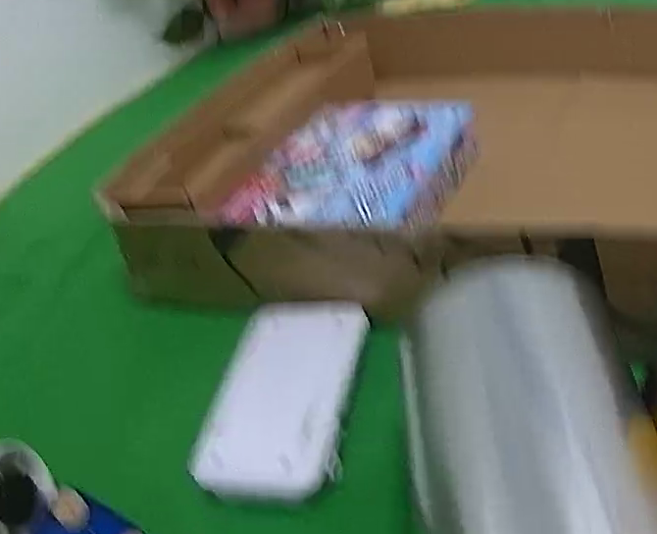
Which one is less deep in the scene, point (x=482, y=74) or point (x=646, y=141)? point (x=646, y=141)
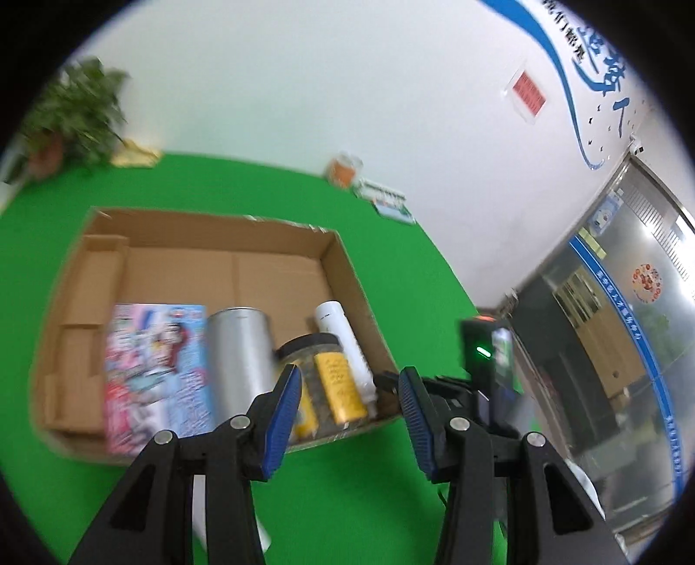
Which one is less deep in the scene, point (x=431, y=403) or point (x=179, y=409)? point (x=431, y=403)
